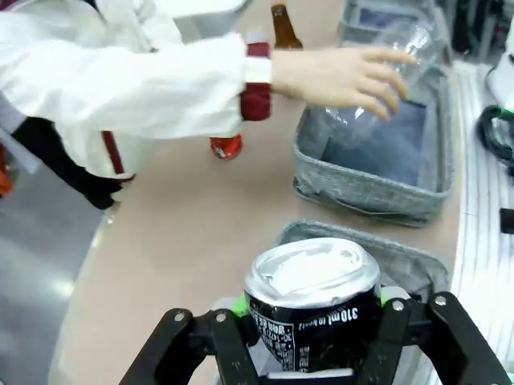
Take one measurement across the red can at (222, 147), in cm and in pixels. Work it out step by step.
Physical span ≈ 5.5 cm
Edge pixels: (211, 149), (242, 146)
Span in the image = √((242 − 211)² + (149 − 146)²) = 31 px
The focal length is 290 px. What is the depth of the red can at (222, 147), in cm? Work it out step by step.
Distance = focal length × physical span / span in the image = 290 × 5.5 / 31 = 51.5 cm
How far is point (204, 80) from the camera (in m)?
0.290
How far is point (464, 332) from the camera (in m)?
0.072
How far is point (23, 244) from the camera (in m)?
1.801
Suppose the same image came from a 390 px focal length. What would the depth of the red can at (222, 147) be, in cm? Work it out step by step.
Distance = focal length × physical span / span in the image = 390 × 5.5 / 31 = 69.2 cm
